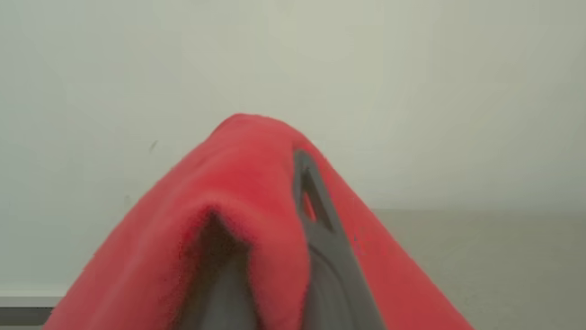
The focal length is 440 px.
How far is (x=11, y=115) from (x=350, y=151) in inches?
18.88

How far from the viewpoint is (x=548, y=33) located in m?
0.65

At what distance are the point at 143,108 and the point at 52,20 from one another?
153 millimetres

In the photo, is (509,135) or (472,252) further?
(509,135)

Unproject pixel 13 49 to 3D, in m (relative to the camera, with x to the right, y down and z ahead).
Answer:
(-0.351, -0.147, 0.546)

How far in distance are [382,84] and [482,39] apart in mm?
161

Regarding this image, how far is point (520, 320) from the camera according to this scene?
1.352ft

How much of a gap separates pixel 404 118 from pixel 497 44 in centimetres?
17.3

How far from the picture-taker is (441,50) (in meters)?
0.63

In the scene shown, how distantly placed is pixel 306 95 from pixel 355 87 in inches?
2.87

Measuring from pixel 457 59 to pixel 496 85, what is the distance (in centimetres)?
8.4

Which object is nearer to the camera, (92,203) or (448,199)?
(92,203)

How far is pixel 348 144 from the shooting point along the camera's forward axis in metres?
0.68

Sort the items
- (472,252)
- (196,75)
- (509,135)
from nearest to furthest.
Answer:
(472,252) < (196,75) < (509,135)

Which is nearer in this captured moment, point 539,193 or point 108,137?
point 108,137

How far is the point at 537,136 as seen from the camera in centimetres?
72.7

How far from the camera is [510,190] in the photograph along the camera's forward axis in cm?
76.9

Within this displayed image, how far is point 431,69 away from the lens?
0.64m

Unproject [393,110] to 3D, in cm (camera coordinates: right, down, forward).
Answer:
(15.4, -8.6, 66.6)

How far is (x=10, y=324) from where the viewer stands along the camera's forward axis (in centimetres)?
72.1

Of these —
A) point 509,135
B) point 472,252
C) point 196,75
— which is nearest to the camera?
point 472,252

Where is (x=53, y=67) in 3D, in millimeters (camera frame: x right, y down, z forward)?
(-309, -127, 563)

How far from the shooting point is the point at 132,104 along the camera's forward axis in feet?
1.97
